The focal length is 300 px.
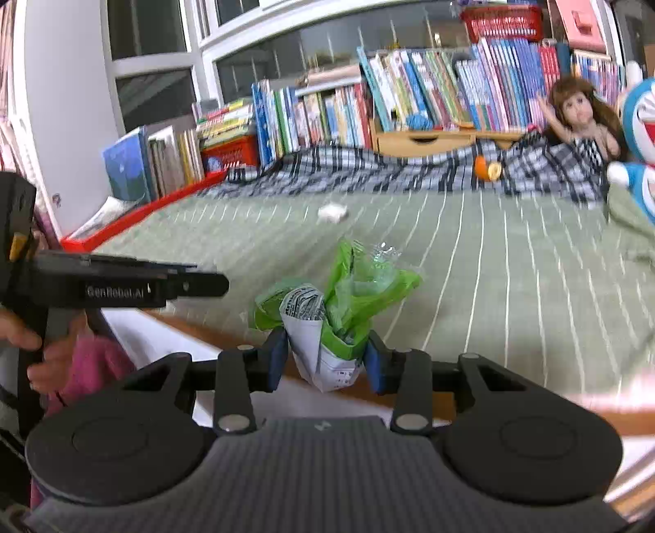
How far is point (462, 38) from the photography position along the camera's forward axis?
0.688m

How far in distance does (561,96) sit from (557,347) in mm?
514

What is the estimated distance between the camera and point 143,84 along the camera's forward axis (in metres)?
0.858

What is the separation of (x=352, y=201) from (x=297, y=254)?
0.182 metres

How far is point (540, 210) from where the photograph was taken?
0.345 metres

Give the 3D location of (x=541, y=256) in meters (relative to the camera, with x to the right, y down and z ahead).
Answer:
(0.233, -0.007, 0.268)

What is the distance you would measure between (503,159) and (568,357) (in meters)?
0.557

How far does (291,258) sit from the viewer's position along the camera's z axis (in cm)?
36.7

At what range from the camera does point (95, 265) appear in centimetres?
14.4

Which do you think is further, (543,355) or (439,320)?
(439,320)

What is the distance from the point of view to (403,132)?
68.6 cm

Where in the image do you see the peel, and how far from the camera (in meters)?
[488, 168], 0.500 meters

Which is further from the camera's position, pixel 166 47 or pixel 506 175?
pixel 166 47

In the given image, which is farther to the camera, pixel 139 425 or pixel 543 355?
pixel 543 355

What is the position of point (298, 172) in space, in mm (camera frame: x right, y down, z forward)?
(-74, -250, 823)

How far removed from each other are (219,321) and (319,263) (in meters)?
0.127

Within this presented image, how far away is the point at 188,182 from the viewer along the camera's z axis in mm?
913

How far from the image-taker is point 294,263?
353mm
